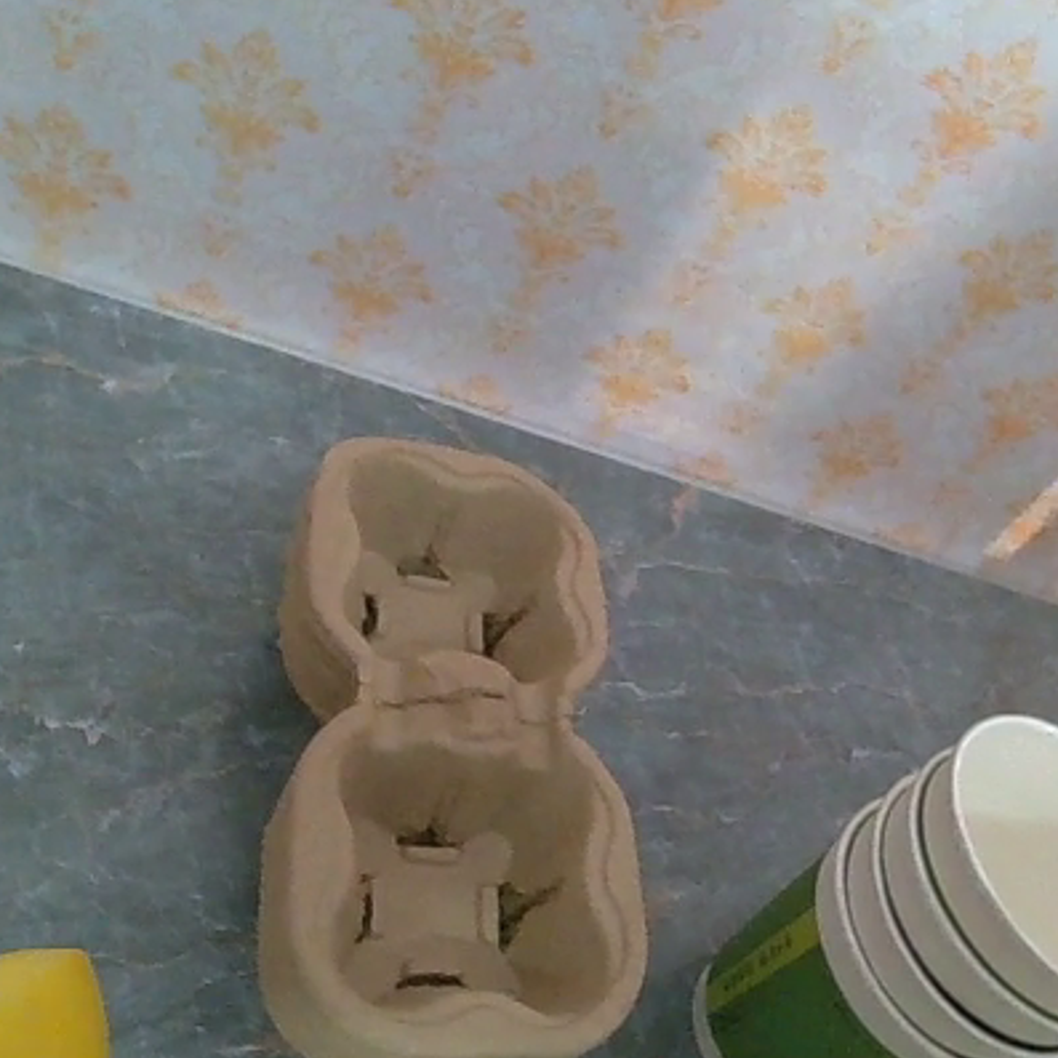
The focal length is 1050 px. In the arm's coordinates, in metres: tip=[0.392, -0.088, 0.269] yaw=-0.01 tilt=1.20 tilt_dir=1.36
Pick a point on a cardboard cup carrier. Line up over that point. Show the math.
Cardboard cup carrier: at (441, 771)
Spot straight below the gripper: below the image
Offset right in the image: about 0.045 m
Offset up in the image: about 0.136 m
Image right, in the arm's axes = (cos(yaw), sin(yaw)) = (cos(-0.01), sin(-0.01)) = (1.000, -0.010)
Image up, in the arm's axes = (-sin(yaw), cos(yaw)) = (0.010, 1.000)
Move = offset right * image right + offset up * image up = 0.045 * (1.000, -0.010) + 0.136 * (0.010, 1.000) = (0.046, 0.136) m
Goal = tip + move = (0.392, -0.088) + (0.046, 0.136) = (0.438, 0.048) m
Distance to move = sqrt(0.046^2 + 0.136^2) = 0.144 m
Lined up already (within 0.02 m)? 0.144 >= 0.02, so no
